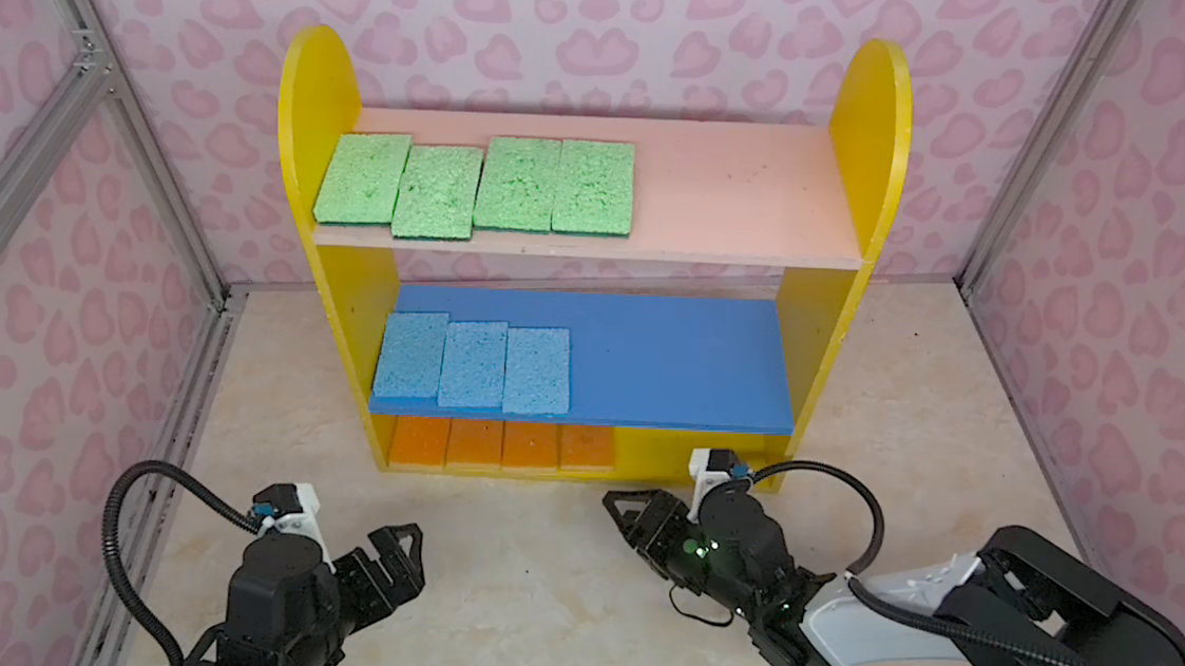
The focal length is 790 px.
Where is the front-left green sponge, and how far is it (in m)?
(362, 185), 0.718 m
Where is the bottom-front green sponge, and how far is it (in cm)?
(435, 202), 70.8 cm
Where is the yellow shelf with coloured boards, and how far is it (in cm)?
(421, 381), 91.9 cm
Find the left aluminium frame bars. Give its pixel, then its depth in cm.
(98, 57), 92.5 cm
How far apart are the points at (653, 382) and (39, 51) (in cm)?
77.5
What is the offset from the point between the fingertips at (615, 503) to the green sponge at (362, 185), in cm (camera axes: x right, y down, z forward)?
-24.4, -32.3, -17.5
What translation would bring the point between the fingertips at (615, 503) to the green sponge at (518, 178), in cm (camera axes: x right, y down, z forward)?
-10.3, -33.1, -16.7
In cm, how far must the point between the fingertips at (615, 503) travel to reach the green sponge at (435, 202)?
39.9
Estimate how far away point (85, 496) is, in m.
0.95
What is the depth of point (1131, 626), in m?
0.48
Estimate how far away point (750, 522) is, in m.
0.70
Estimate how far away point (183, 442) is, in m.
1.08
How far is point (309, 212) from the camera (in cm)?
70.0
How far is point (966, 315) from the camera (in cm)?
121.7
